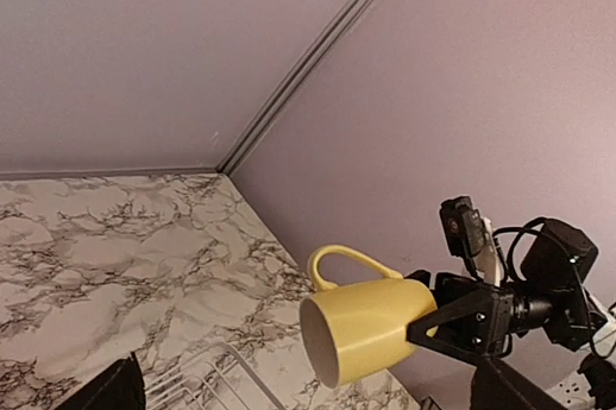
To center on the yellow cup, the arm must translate right.
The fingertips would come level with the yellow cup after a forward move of 14.5 centimetres.
